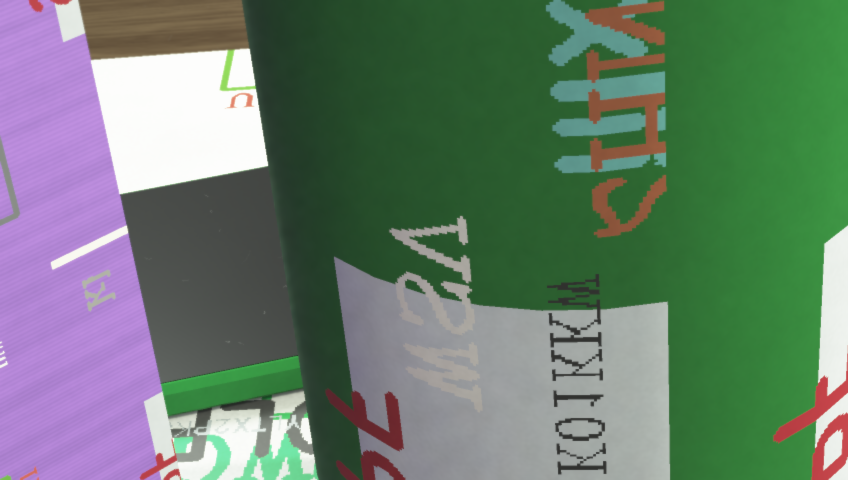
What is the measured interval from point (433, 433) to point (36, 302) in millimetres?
64

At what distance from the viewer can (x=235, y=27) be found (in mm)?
1949

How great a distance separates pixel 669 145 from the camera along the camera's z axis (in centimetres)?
20.7

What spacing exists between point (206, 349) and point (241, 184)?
2.43 inches

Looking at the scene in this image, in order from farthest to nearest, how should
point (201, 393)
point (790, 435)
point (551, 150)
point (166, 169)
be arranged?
point (166, 169) → point (201, 393) → point (790, 435) → point (551, 150)

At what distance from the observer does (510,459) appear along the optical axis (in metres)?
0.23

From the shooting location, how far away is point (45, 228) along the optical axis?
0.630 feet

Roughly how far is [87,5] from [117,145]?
1.62 metres

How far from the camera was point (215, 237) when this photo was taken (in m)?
0.40

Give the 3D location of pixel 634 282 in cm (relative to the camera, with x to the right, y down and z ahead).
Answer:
(2.5, 0.5, 21.7)

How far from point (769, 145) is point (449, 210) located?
0.04m

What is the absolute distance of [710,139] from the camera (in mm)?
208

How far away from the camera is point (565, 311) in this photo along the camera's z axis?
0.719ft

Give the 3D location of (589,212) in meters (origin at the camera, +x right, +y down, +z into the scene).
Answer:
(0.019, -0.003, 0.211)

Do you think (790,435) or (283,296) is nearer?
(790,435)

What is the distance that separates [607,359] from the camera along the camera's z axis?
22.3cm

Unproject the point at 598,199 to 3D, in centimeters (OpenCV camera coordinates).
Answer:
(2.0, -0.5, 21.0)

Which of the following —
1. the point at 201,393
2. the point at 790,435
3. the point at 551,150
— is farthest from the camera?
the point at 201,393

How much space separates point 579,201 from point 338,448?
0.219ft

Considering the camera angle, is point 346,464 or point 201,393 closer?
point 346,464

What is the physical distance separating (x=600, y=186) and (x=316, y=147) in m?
0.04

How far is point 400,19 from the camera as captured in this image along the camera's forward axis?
0.20 metres

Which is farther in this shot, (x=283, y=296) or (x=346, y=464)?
(x=283, y=296)
